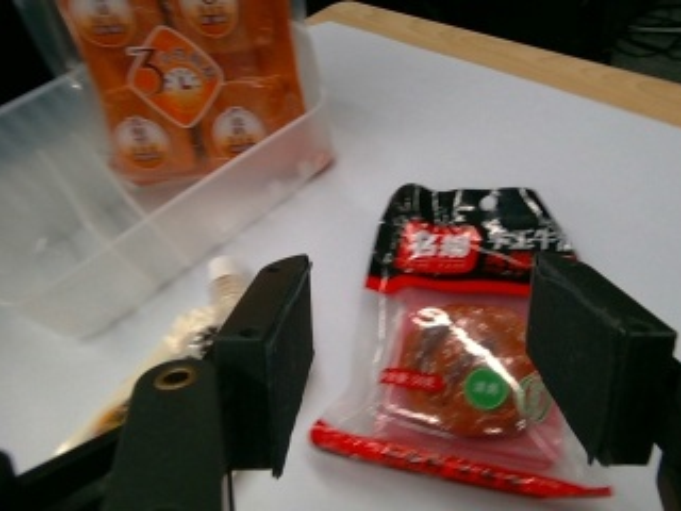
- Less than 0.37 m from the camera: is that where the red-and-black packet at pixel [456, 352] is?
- yes
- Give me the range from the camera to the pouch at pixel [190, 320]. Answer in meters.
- 0.265 m
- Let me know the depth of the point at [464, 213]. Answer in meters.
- 0.246 m
